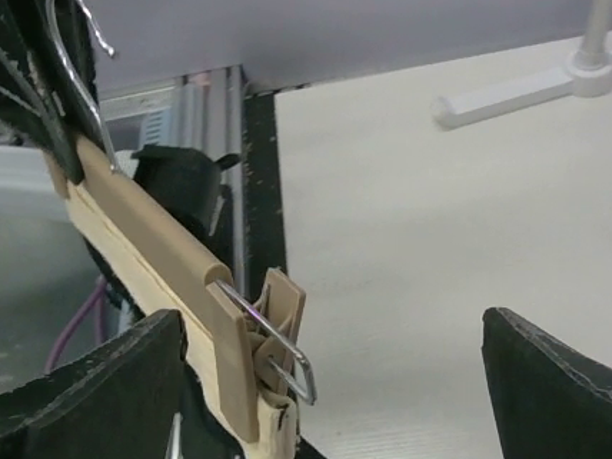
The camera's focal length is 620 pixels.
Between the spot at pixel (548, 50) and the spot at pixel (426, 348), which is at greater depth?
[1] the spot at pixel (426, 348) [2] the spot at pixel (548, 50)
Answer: 2
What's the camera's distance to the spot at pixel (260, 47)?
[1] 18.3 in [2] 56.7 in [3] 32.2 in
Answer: 3
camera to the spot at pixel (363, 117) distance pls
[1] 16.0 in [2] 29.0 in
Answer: 2
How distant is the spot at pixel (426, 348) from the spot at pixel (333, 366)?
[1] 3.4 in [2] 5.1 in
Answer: 1
